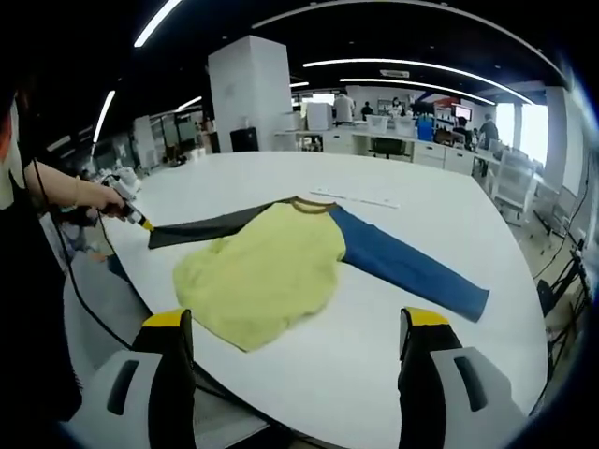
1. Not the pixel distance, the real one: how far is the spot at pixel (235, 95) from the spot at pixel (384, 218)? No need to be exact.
approximately 3197 millimeters
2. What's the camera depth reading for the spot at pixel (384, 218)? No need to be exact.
approximately 489 millimeters
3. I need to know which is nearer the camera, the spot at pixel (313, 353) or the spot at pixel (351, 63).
the spot at pixel (313, 353)
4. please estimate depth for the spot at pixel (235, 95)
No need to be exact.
approximately 2602 millimeters
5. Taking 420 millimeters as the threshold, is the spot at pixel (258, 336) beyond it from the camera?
no
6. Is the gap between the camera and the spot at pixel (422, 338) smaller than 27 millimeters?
no
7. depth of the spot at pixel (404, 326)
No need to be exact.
approximately 85 millimeters
